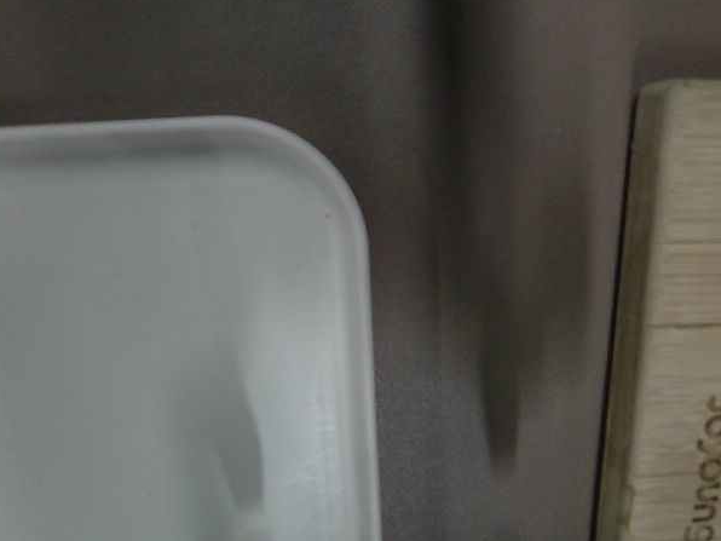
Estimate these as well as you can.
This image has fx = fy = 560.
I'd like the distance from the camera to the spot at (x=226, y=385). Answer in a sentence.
It's 6.3 in away.

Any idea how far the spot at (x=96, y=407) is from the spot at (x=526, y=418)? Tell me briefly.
Around 5.0 in.

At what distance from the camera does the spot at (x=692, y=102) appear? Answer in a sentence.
It's about 5.5 in away.

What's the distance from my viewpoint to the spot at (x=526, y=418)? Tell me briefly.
Approximately 6.8 in.

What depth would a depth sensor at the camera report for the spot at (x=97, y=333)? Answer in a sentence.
I'd say 6.1 in.

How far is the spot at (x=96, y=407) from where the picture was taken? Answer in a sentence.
The depth is 6.3 in.

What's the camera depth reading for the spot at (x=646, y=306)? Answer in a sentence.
The spot at (x=646, y=306) sits about 6.0 in away.

